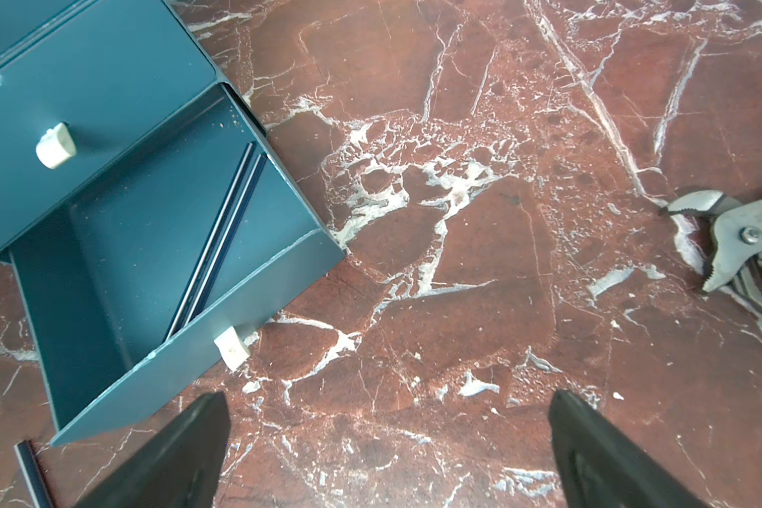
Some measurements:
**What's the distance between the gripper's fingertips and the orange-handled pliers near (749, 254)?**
Something like 10.2 in.

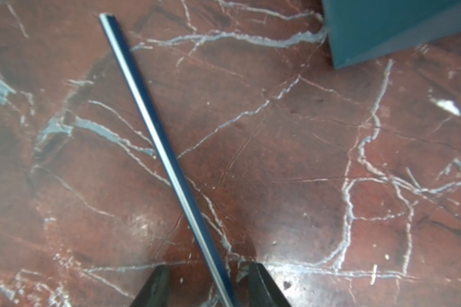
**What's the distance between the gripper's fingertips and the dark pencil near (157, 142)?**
Something like 2.4 in.

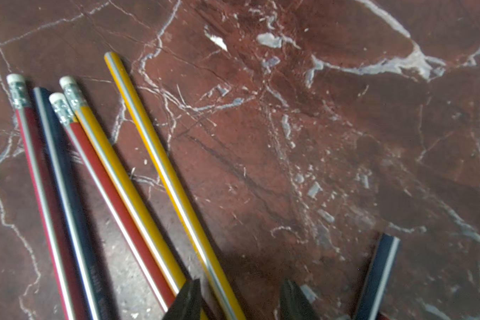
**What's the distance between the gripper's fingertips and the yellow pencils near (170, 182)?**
Something like 2.2 in.

